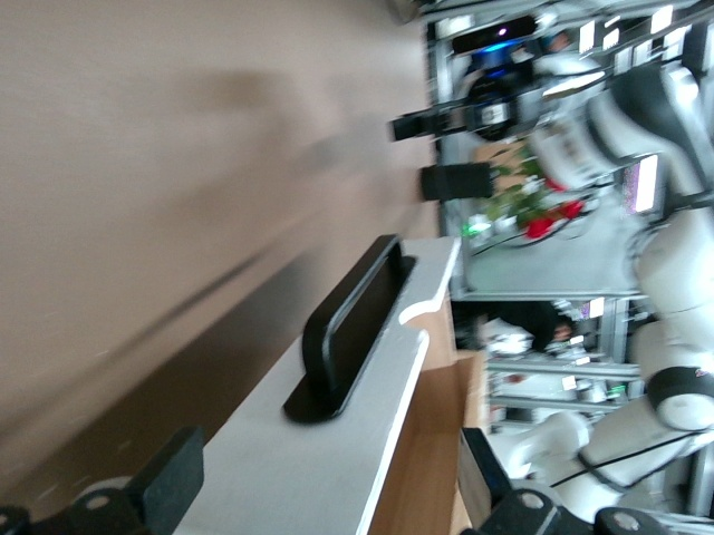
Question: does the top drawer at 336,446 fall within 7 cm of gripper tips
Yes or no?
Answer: yes

